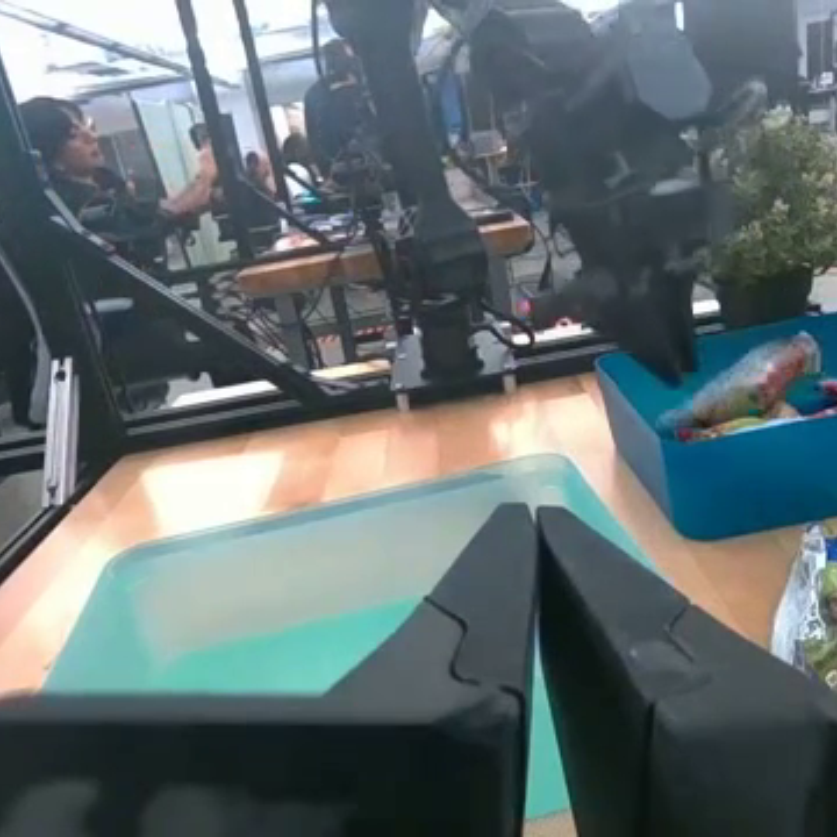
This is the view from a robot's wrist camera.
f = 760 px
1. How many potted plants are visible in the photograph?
One potted plant.
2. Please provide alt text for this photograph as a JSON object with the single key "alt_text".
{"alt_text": "View from a robot's wrist camera showing black gripper fingers above a wooden table with containers and bagged items, with another robot arm, a potted plant and people in the background."}
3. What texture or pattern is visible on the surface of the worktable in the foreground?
The worktable has a light wood-grain surface made up of planks in varying tones.
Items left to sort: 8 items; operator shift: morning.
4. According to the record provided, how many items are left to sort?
There are 8 items left to sort.
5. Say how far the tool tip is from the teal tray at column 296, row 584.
35.2 cm
